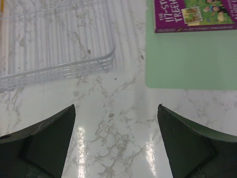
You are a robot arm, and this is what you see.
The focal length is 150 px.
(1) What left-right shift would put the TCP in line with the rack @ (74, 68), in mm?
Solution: left: 101
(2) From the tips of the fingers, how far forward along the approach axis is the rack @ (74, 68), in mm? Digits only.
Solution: 184
